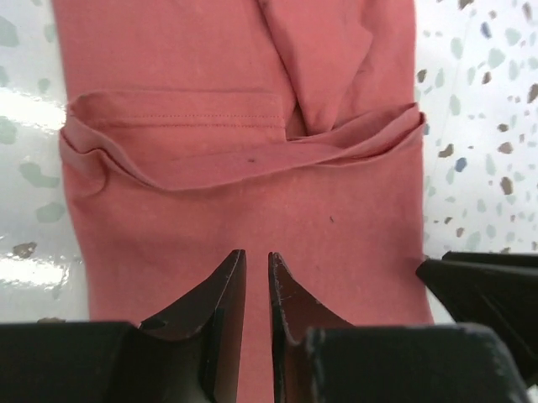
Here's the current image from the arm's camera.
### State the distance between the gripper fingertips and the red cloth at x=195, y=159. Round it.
~0.09 m

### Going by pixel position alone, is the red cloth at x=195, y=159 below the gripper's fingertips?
no

